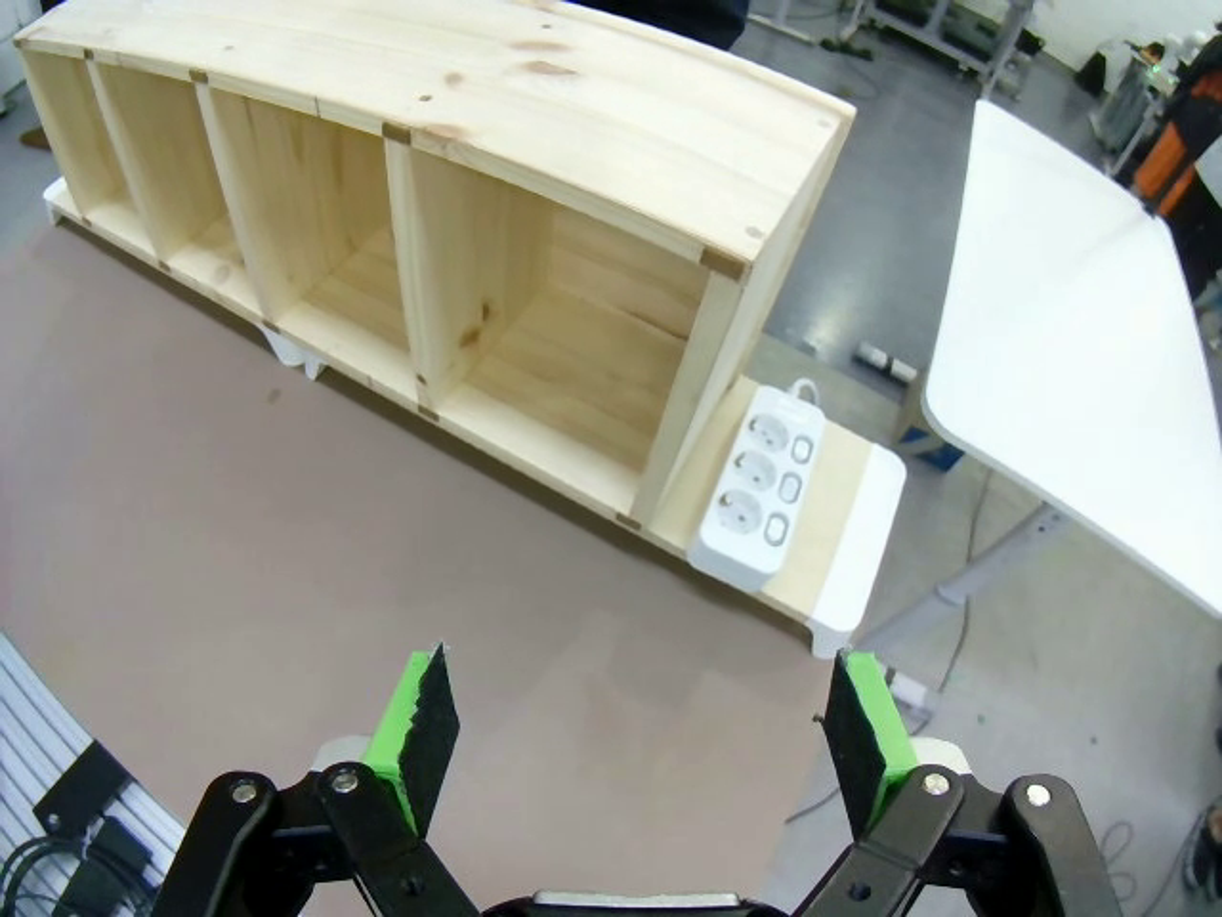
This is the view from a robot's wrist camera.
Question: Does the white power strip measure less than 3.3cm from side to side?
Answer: no

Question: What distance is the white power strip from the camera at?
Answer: 54.3cm

